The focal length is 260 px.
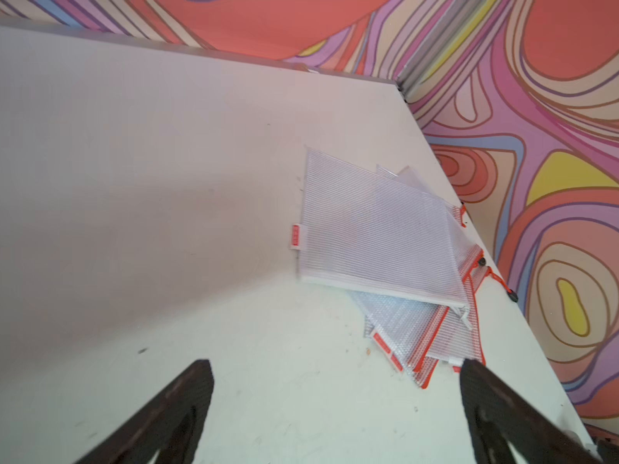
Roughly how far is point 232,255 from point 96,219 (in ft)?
0.35

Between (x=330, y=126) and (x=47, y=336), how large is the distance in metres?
0.36

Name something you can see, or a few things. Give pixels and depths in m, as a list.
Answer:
- bags (378, 232): 0.341 m

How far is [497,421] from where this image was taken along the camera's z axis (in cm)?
7.1

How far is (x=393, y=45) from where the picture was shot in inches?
19.31

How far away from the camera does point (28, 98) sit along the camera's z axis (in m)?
0.24

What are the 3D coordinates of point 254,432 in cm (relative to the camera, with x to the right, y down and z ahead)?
(-4.2, 14.7, 21.1)

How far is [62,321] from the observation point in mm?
196

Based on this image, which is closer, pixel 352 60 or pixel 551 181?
pixel 551 181

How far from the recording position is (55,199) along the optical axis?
0.728ft

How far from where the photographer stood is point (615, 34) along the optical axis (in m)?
0.31

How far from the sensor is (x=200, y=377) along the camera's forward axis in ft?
0.30

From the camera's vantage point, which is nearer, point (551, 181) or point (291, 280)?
point (291, 280)

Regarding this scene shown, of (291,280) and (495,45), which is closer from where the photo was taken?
(291,280)

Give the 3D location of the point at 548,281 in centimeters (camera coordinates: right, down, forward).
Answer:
(42.9, 8.3, 42.7)

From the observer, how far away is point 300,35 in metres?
0.41

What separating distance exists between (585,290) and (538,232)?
108 mm

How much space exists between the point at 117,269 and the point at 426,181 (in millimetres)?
434
